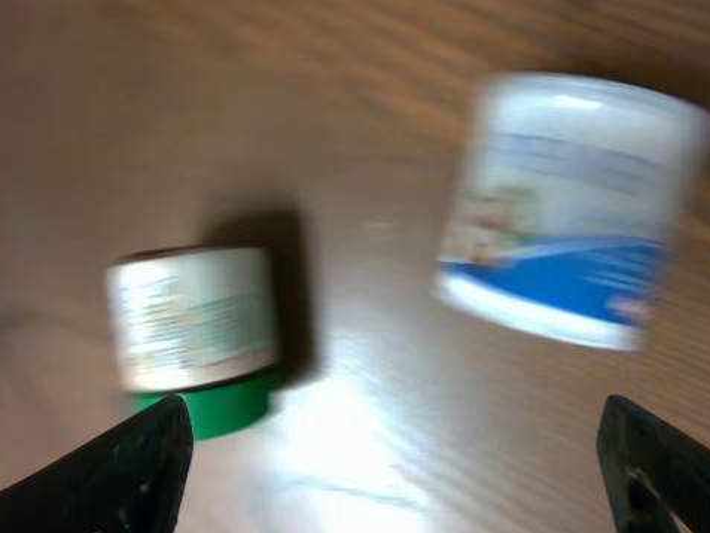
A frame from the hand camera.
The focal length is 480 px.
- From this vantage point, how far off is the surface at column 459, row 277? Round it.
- Around 18 cm.
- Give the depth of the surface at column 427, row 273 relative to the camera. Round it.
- Around 24 cm.
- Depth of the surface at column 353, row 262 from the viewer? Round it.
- Around 25 cm.
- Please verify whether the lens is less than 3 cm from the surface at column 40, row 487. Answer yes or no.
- No.
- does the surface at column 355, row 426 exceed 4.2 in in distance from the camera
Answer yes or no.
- Yes.
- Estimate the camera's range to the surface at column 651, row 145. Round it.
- Around 14 cm.
